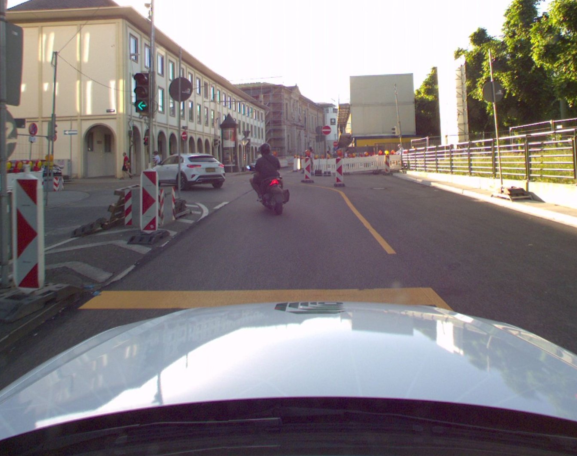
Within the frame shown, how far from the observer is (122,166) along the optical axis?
94.5 ft

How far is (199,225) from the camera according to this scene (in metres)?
8.59

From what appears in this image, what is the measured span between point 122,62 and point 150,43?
22378mm

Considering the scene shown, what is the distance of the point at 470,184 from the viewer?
14372 millimetres

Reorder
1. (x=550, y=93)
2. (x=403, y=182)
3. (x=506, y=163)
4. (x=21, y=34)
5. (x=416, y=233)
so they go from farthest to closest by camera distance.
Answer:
(x=550, y=93), (x=403, y=182), (x=506, y=163), (x=416, y=233), (x=21, y=34)

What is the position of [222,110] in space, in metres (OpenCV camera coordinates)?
(-8.71, -15.27, 53.73)

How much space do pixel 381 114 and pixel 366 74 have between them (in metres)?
4.02

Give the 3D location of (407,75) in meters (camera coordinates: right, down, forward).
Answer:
(11.33, -14.11, 37.18)

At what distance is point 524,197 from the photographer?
10.7 metres

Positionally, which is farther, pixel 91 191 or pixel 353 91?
pixel 353 91

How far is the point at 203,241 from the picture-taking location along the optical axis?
23.6ft

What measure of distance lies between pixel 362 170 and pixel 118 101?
17713 mm

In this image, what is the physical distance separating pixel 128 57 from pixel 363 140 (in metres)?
20.0

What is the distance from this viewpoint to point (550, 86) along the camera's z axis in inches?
831

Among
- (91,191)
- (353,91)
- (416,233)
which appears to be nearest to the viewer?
(416,233)

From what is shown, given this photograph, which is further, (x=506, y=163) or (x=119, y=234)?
(x=506, y=163)

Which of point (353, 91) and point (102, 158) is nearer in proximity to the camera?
point (102, 158)

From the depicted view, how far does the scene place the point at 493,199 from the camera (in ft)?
37.2

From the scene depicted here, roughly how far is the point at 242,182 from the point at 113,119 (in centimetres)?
1366

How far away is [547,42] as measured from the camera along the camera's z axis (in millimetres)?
16896

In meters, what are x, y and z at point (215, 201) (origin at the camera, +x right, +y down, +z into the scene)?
(-2.16, -0.81, 12.68)

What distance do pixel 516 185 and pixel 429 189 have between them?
4.11m

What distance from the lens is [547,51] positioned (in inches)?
667
